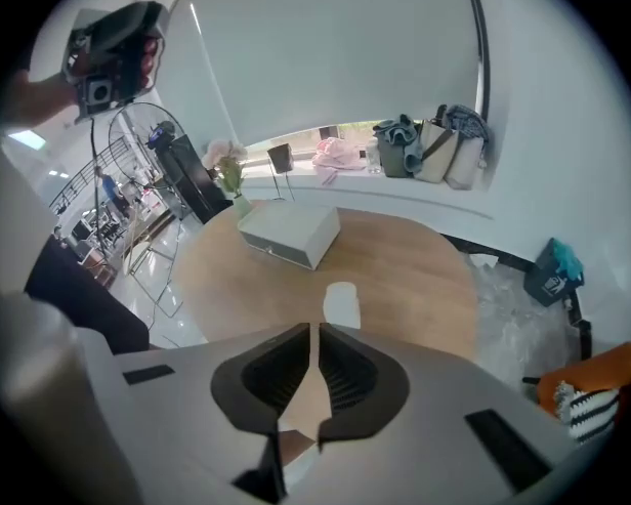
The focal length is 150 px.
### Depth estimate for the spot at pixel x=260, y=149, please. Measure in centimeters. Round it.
Around 128 cm

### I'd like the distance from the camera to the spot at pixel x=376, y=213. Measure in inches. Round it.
Around 17 in

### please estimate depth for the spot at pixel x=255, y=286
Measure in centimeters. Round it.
Around 36 cm

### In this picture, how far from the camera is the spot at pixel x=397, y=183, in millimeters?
Around 677 mm

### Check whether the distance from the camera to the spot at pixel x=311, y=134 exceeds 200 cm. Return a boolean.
False

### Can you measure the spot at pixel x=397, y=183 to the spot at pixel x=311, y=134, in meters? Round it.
Around 0.82 m

